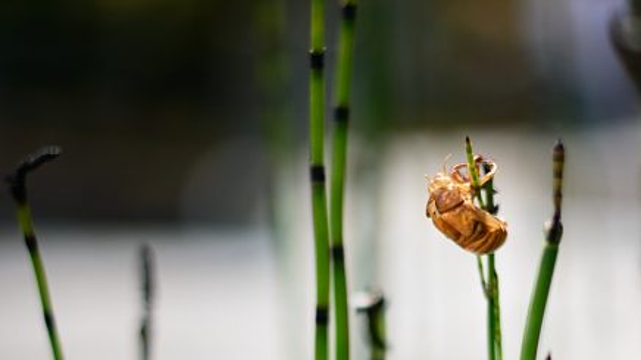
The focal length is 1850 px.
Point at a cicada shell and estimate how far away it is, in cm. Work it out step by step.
Location: (463, 210)
Opposite edges: (440, 172), (491, 253)
Size in the image = sqrt((491 - 440)^2 + (253 - 172)^2) = 96 px
Physical size ≈ 2.6 cm
Distance = focal length * physical size / size in the image = 1850 * 2.6 / 96 = 50.1 cm
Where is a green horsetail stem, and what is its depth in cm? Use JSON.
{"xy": [346, 350], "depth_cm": 55.7}
